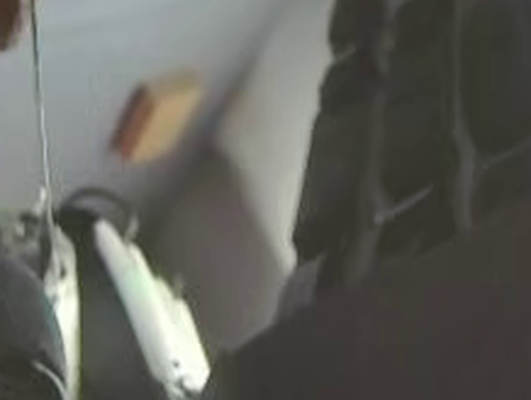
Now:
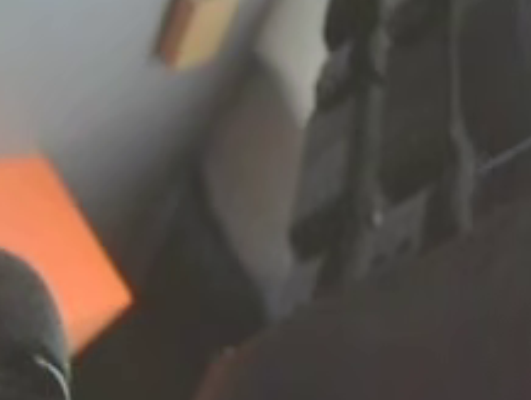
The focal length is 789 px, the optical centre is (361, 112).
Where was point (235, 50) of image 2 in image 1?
[192, 142]
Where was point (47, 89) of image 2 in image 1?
[2, 182]
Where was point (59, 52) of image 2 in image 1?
[18, 147]
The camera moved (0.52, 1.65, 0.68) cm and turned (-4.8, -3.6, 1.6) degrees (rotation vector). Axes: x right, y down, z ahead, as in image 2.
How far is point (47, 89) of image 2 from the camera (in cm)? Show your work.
Same point in image 1: (2, 182)
Lens distortion: small
Corrected for the turn = (2, 182) rotated by (4.8, 3.6, -1.6) degrees = (63, 124)
Parallax in y = 124 - 89 = 35 px
Pixels from centre = 124 - 112 = 12 px
Depth = (focal length * move down - pixels from centre * move ahead) / parallax = (789 * 1.65 - 12 * 0.68) / 35 = (1301.85 - 8.16) / 35 = 1293.69 / 35 = 37.0 cm
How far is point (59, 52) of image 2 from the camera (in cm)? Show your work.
Same point in image 1: (18, 147)
Lens distortion: small
Corrected for the turn = (18, 147) rotated by (4.8, 3.6, -1.6) degrees = (76, 89)
Parallax in y = 89 - 52 = 37 px
Pixels from centre = 89 - 112 = -23 px
Depth = (focal length * move down - pixels from centre * move ahead) / parallax = (789 * 1.65 - (-23) * 0.68) / 37 = (1301.85 - (-15.64)) / 37 = 1317.49 / 37 = 35.6 cm
